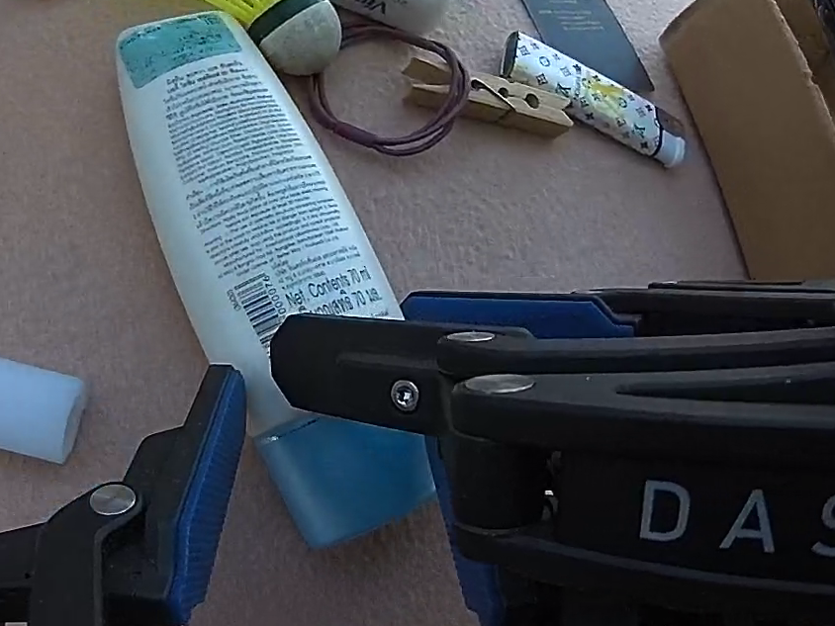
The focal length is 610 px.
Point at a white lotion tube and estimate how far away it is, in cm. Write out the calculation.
Pixel: (248, 184)
Edge pixels: (186, 311), (362, 226)
Size in pixels = sqrt((362 - 186)^2 + (311 - 226)^2) = 195 px
True size ≈ 4.5 cm
Depth = focal length * true size / size in pixels = 610 * 4.5 / 195 = 14.1 cm
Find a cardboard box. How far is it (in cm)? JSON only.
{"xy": [788, 134], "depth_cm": 18.2}
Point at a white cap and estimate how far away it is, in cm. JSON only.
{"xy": [21, 406], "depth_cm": 12.0}
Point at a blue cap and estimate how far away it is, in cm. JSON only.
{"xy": [342, 481], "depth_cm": 12.3}
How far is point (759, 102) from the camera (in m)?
0.194
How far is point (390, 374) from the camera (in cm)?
9.0
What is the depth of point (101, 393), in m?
0.137
